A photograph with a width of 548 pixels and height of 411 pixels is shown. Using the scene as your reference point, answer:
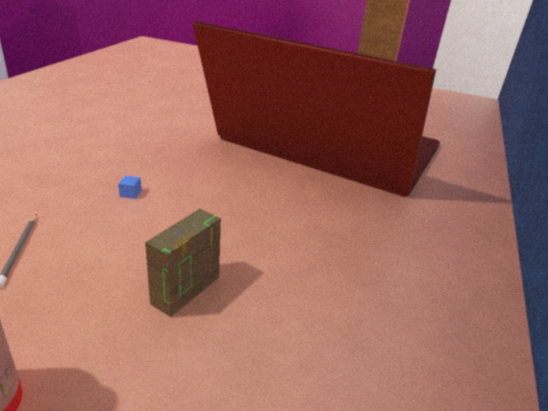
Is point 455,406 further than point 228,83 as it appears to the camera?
No

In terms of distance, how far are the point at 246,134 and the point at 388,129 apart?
0.828ft

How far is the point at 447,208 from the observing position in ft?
2.24

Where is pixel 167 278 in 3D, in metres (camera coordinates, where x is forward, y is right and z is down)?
(0.430, -0.099, 0.069)

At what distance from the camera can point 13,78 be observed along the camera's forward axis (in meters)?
1.00

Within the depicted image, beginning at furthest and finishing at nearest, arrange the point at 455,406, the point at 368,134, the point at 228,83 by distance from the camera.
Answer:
1. the point at 228,83
2. the point at 368,134
3. the point at 455,406

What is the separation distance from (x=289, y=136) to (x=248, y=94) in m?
0.09

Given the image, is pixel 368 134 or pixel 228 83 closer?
pixel 368 134

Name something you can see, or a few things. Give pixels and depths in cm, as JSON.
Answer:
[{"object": "pencil", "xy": [14, 254], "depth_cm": 50.3}, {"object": "box", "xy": [183, 260], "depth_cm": 43.8}, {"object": "laptop", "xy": [319, 106], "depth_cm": 65.2}, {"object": "cube", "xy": [130, 186], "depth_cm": 62.1}]

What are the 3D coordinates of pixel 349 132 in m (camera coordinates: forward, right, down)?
(0.660, 0.107, -0.104)

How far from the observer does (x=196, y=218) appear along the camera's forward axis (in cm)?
46.4

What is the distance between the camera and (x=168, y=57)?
1.24m

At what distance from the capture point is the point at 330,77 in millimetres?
607

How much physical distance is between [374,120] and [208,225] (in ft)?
0.96

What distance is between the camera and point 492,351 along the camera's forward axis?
45.7cm

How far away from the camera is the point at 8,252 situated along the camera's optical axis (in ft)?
1.70

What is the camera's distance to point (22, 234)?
20.98 inches

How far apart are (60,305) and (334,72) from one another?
42.3cm
